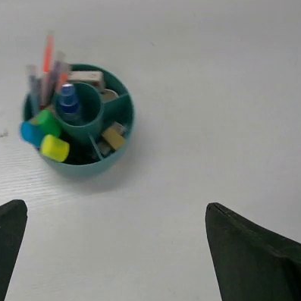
> Along the approach axis, how far is the teal tub at pixel column 84, row 167 ahead of the jaws, in cm? Digits only.
17.2
> Is the pale eraser at pixel column 87, row 79 leftwards compared to the claw?
yep
> What about the tan eraser at pixel column 113, row 137, within 70 cm of the jaw tips?
yep
> Would the hand remain short of the blue cap at pixel column 68, row 103 following a 44 cm forward move along its axis?
nope
> How far forward of the tool tip is the pale eraser at pixel column 87, row 79, along the tool axis, in cm? Digits only.
27.7
> hmm, the blue cap at pixel column 68, row 103... left of my hand or right?
left
> The teal tub at pixel column 84, row 167, left of the hand or right of it?
left
